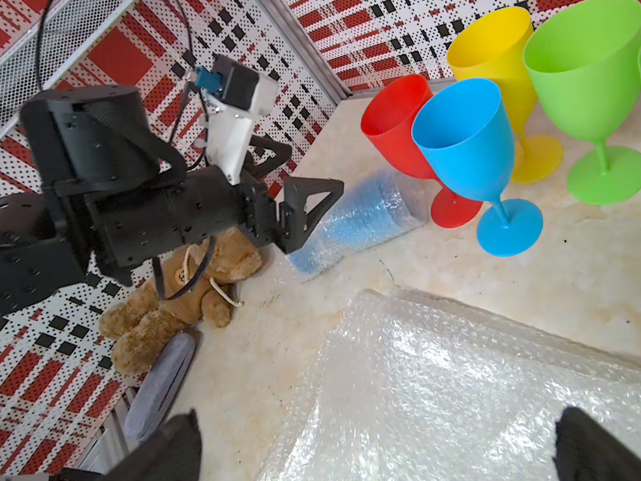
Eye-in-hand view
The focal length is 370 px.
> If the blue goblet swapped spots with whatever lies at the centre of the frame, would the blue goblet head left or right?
left
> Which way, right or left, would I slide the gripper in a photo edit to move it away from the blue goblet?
left
